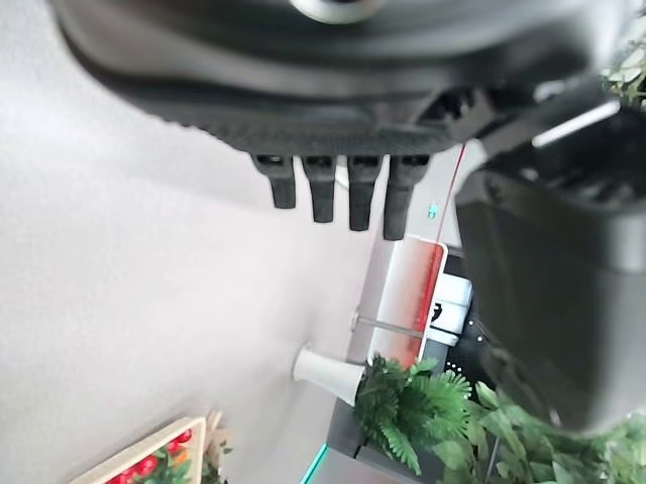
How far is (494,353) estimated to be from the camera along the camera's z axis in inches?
3.45

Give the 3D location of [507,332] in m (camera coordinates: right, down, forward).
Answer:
(0.044, 0.021, 0.079)

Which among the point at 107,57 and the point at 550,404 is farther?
the point at 550,404

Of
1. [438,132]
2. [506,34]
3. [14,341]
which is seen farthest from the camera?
[14,341]

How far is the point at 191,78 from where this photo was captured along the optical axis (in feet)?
0.17

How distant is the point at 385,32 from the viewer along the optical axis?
0.04m

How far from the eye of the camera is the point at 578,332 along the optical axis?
62 millimetres

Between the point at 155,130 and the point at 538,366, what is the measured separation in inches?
35.18

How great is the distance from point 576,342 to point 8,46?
2.559ft

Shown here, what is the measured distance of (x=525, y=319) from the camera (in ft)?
0.23

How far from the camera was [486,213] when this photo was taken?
66 mm

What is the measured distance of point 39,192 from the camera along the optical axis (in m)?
0.56

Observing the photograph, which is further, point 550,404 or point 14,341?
point 14,341

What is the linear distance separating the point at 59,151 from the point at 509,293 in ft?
2.57

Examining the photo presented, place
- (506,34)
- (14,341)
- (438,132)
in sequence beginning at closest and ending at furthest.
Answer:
(506,34) < (438,132) < (14,341)

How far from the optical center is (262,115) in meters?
0.06

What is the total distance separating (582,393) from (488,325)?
0.93 inches

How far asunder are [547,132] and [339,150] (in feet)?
0.15

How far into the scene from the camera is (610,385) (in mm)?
62

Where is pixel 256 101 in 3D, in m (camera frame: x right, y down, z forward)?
(-0.015, -0.027, 0.056)

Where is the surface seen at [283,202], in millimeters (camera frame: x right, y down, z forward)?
(-30, -27, 170)

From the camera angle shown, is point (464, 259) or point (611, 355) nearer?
point (611, 355)

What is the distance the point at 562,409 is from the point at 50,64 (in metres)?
0.81
